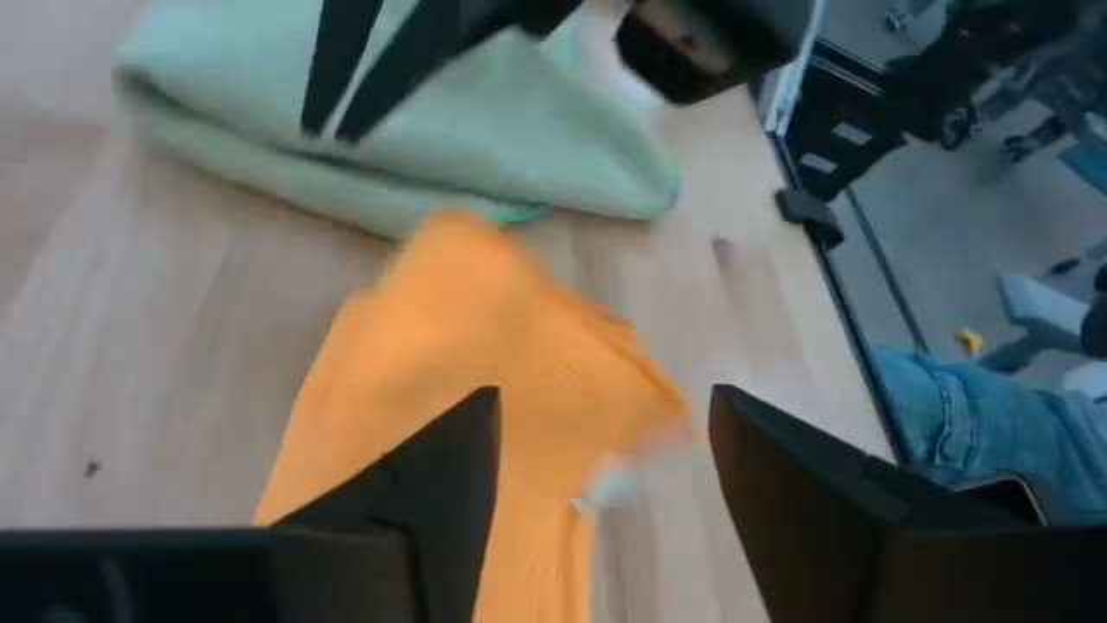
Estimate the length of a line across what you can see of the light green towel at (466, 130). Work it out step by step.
Actual span ≈ 24.0 cm
Opposite edges: (119, 92), (664, 152)
Apparent span = √((664 - 119)² + (152 - 92)²) = 548 px
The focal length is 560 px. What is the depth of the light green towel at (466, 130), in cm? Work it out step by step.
Depth = focal length × actual span / apparent span = 560 × 24.0 / 548 = 24.5 cm
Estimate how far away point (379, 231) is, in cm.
22.5
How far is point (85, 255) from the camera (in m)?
0.174
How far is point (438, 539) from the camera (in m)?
0.067
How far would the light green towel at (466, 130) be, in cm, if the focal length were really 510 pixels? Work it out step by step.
Depth = focal length × actual span / apparent span = 510 × 24.0 / 548 = 22.3 cm
